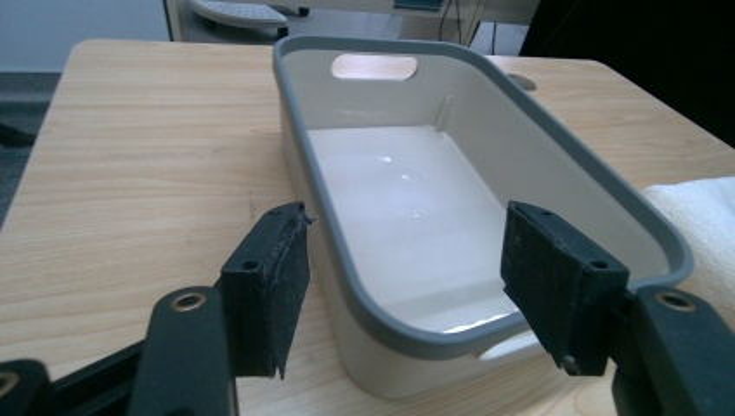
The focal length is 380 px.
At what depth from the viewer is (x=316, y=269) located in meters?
0.243

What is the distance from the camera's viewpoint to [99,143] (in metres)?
0.300

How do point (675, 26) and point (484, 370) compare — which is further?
point (675, 26)

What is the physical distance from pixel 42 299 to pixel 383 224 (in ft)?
0.705

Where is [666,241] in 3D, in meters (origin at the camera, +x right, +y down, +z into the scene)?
(0.170, 0.019, 0.212)

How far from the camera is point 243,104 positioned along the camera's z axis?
0.375 meters

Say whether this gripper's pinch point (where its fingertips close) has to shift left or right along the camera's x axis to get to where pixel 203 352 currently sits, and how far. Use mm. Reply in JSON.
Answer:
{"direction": "left", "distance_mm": 33}

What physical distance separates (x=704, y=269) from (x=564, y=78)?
0.406 meters

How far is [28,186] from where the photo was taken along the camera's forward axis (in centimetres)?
25.8

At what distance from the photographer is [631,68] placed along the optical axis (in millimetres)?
1082

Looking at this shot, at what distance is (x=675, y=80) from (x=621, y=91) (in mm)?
582

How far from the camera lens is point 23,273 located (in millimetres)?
216

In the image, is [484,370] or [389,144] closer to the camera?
[484,370]

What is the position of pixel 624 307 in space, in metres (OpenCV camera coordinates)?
(0.048, 0.019, 0.070)

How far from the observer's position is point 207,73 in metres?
0.403

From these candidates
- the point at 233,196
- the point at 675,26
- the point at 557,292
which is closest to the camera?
the point at 557,292

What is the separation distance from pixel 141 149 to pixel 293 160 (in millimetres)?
142

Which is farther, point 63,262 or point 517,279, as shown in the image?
point 63,262

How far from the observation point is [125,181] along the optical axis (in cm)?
27.8

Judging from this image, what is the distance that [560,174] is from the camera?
275 mm

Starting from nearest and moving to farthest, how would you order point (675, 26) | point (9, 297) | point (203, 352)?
point (203, 352) < point (9, 297) < point (675, 26)

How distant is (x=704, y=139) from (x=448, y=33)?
4.366 feet

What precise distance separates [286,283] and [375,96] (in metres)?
0.304

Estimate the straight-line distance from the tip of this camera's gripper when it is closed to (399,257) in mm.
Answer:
162

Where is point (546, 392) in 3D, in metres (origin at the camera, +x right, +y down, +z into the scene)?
(0.107, 0.110, 0.223)

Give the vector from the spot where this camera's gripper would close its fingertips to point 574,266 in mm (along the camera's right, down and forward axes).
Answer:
(30, 4, -41)

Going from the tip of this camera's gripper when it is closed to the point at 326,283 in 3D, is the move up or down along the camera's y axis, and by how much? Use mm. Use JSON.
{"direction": "down", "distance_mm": 34}
